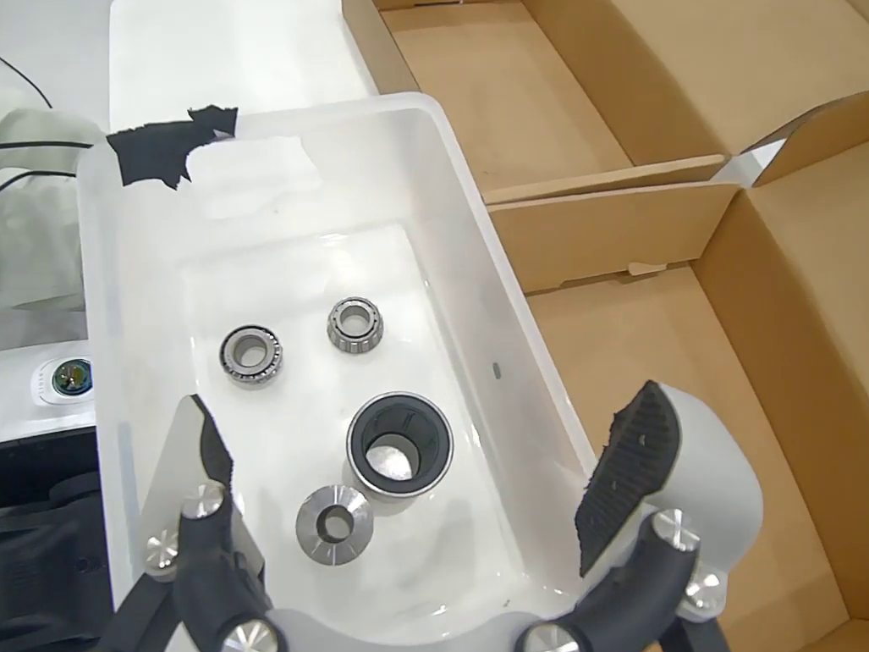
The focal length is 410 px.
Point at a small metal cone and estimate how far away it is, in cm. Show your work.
Position in the image: (334, 525)
Endpoints: (305, 554), (363, 496)
Size in the image = √((363 − 305)² + (554 − 496)²) = 82 px
Real size ≈ 3.7 cm
Depth = focal length × real size ÷ size in the image = 410 × 3.7 ÷ 82 = 18.5 cm
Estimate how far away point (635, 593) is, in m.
0.067
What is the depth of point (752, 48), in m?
0.301
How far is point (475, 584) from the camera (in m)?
0.238
